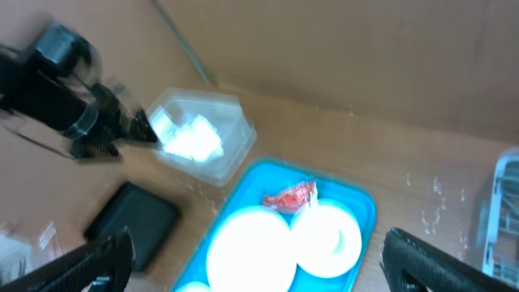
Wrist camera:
The red foil wrapper appears at a camera distance of 0.520 metres.
To grasp the red foil wrapper, the gripper must open about 0.048 metres.
